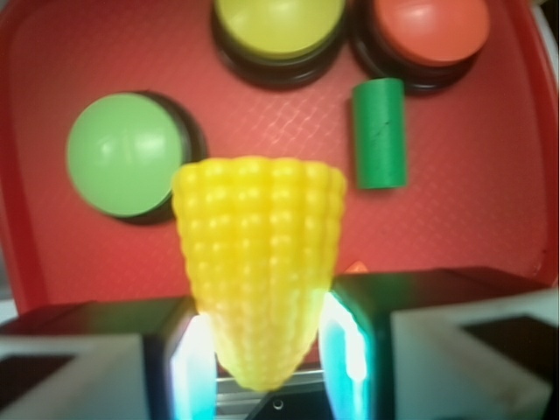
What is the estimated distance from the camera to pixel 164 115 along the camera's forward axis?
0.544 feet

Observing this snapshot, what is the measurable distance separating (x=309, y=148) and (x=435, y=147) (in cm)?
8.5

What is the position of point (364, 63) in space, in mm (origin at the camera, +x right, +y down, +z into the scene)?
(65, -99, 185)

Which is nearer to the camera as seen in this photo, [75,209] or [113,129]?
[113,129]

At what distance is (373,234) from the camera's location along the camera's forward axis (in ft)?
0.63

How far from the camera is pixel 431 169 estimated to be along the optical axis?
0.19m

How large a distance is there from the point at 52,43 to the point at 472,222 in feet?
1.06

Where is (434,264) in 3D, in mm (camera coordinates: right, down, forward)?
(116, 35, 194)

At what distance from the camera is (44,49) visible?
19.0cm

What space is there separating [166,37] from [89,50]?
0.06 meters

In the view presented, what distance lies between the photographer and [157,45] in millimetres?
189

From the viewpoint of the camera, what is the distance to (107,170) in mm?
166

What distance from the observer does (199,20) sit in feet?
0.61

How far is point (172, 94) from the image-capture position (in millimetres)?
191

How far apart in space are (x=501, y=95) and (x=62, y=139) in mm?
309

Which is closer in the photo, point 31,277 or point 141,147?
point 141,147

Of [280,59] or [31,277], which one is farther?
[31,277]

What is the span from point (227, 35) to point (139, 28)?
7.4 cm

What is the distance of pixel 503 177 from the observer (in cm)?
18.9

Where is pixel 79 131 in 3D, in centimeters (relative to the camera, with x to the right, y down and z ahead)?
(-11.1, -4.9, 16.6)

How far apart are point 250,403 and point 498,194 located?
228mm
